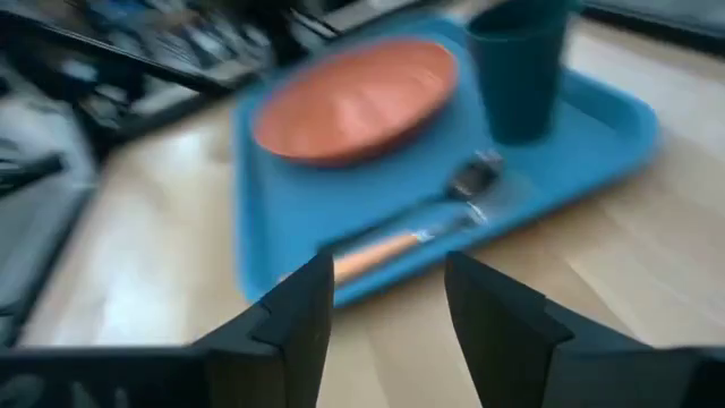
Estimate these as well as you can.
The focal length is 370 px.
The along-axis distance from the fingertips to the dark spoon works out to 7.9 inches.
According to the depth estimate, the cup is 10.6 inches from the camera.
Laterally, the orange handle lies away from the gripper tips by 0.6 inches to the left.
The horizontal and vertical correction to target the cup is 4.2 inches to the right and 2.3 inches up.
